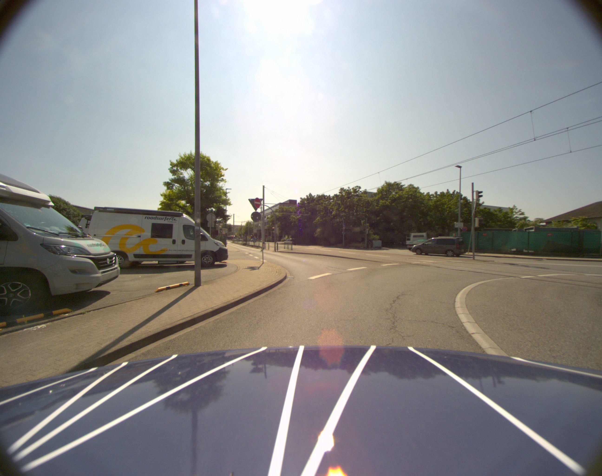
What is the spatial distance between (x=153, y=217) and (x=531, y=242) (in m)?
28.5

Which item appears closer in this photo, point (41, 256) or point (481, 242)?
point (41, 256)

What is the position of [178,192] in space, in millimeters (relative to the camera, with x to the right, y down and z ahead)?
(-18478, -7146, 31474)

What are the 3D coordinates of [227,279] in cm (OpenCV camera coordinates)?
(-275, 144, 781)

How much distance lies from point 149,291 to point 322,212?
40.8 meters

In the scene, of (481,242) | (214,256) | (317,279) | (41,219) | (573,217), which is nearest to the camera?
(41,219)

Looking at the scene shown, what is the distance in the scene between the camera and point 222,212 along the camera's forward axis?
105 feet

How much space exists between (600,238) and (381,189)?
24.8 m

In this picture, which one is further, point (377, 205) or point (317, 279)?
point (377, 205)

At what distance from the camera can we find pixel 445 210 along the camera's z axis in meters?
41.3

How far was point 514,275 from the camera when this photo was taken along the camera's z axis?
9674mm

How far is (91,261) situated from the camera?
447cm

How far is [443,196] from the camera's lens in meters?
37.7

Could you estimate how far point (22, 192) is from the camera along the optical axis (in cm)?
463

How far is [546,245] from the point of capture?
1827 cm

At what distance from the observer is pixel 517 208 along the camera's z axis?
56188mm

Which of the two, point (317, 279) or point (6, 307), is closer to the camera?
point (6, 307)

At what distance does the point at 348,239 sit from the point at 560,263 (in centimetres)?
2622

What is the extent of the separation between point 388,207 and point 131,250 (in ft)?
115

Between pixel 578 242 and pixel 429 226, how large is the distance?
74.5 feet

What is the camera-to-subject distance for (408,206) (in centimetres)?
3902

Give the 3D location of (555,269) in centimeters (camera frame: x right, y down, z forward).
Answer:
(1427, 161, 1192)

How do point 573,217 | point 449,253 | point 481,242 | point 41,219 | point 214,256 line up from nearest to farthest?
point 41,219, point 214,256, point 449,253, point 481,242, point 573,217
